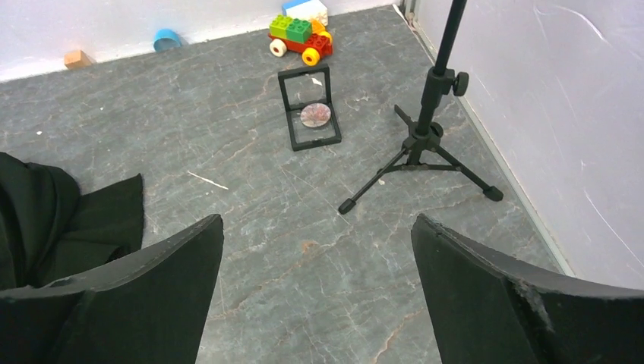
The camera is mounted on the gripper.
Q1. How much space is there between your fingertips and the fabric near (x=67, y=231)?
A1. About 410 millimetres.

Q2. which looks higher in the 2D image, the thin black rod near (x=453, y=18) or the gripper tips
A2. The thin black rod near (x=453, y=18) is higher in the 2D image.

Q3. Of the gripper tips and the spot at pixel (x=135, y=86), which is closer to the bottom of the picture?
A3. The gripper tips are closer to the bottom edge than the spot at pixel (x=135, y=86).

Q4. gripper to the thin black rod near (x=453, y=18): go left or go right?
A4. Right.

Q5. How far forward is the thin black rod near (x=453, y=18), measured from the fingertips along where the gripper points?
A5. Around 173 millimetres forward.

